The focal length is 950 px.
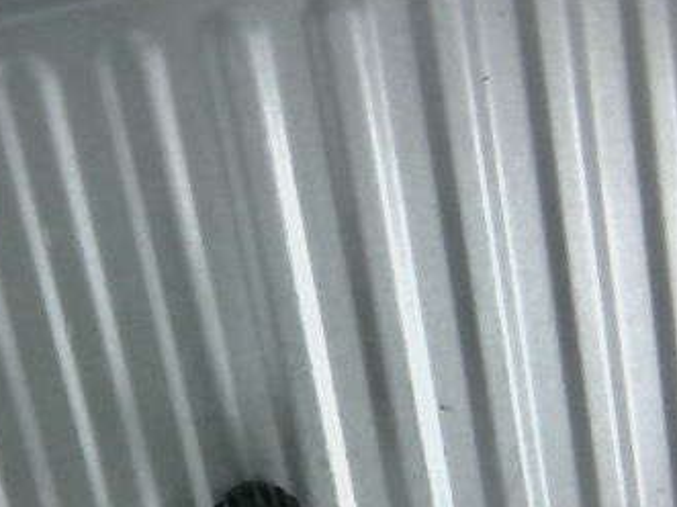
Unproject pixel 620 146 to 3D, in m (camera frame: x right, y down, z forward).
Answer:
(0.056, -0.021, 0.200)

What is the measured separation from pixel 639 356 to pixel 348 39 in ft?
0.292

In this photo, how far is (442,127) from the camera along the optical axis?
19.3cm

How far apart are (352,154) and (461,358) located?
0.048 m

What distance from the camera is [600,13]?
196 millimetres

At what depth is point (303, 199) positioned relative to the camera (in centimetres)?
19.0

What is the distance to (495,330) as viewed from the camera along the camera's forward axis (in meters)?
0.200

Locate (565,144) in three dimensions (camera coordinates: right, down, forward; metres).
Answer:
(0.045, -0.021, 0.198)

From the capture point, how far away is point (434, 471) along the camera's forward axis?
201 mm

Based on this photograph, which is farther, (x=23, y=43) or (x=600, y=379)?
(x=600, y=379)

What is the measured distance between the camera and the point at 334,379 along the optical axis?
0.640 feet

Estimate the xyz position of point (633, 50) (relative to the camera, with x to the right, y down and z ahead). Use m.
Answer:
(0.057, -0.039, 0.198)

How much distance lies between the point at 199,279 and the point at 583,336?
81 millimetres

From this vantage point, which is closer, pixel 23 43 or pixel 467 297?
pixel 23 43

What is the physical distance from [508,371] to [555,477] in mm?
26

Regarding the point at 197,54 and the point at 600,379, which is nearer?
the point at 197,54

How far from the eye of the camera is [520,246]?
0.652ft

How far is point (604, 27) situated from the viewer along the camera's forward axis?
0.197 m

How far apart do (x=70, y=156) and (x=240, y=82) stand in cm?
3.5

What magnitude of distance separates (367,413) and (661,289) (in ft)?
0.217

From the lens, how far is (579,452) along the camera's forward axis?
206 mm
